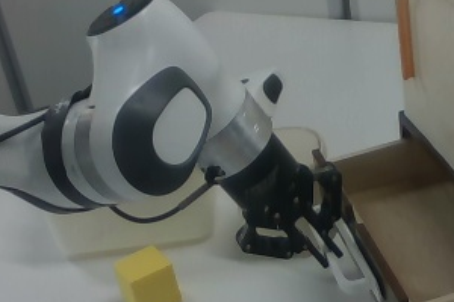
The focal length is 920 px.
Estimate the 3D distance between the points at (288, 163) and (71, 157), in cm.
22.2
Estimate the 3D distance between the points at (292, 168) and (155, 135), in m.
0.195
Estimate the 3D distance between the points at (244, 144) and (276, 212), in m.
0.102
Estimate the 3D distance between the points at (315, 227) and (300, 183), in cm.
5.7
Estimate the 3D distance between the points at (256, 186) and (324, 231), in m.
0.116
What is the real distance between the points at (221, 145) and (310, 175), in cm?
12.3
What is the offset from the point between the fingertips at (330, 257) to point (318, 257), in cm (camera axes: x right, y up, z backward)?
-1.3, 0.1, 2.0
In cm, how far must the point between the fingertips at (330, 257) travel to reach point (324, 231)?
4.6
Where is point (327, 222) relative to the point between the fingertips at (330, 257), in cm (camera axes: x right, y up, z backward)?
-0.4, 3.8, 3.4
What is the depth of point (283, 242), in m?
0.974
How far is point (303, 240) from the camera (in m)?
0.963
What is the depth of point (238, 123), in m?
0.838
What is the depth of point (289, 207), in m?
0.937
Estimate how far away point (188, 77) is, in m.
0.792
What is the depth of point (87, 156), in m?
0.752
